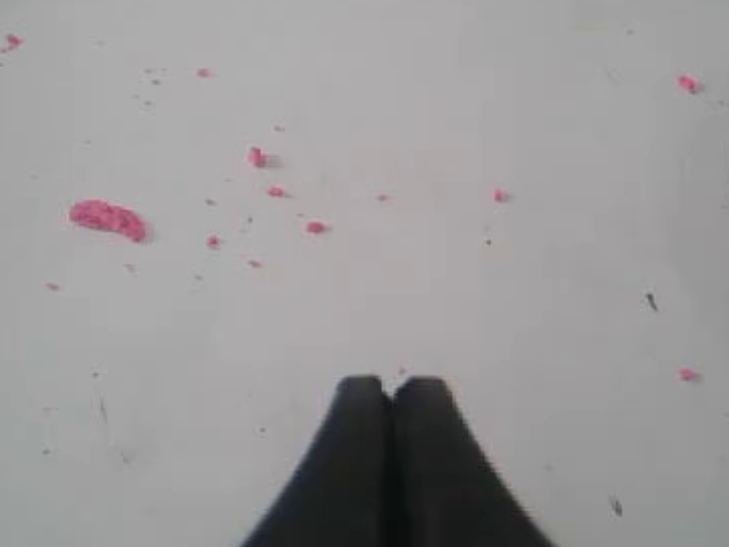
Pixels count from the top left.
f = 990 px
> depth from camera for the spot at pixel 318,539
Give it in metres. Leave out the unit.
0.083
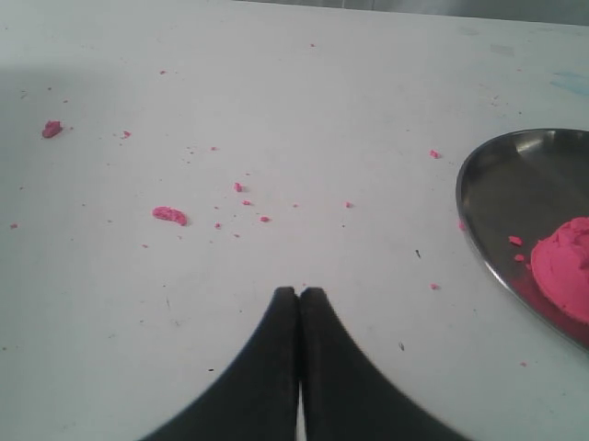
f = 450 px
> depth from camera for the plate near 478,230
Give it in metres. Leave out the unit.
0.327
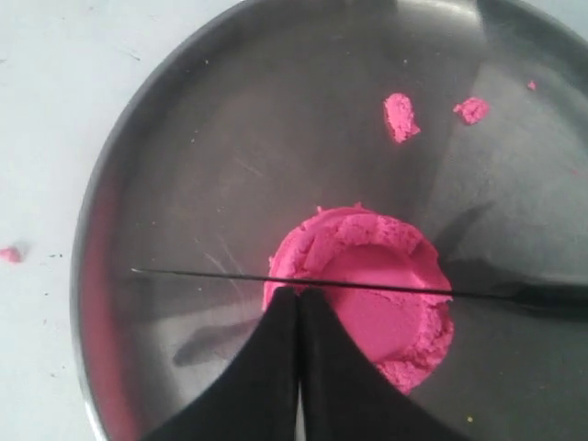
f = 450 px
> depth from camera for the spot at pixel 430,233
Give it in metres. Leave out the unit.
0.198
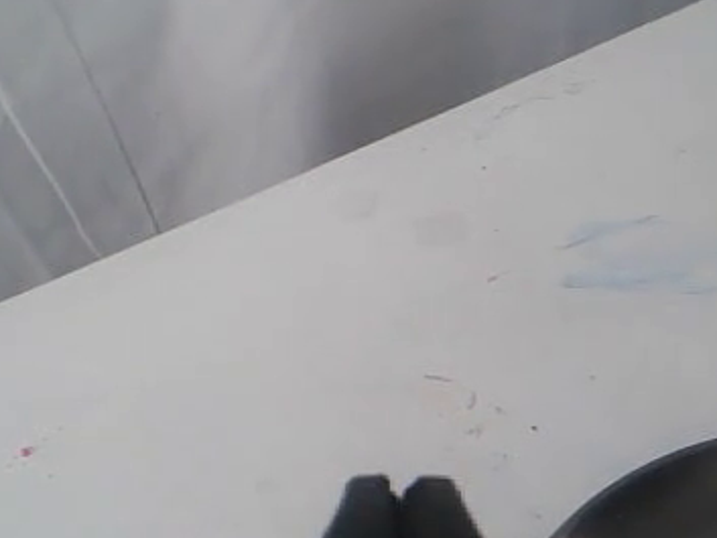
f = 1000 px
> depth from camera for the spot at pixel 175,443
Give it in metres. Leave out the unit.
0.509
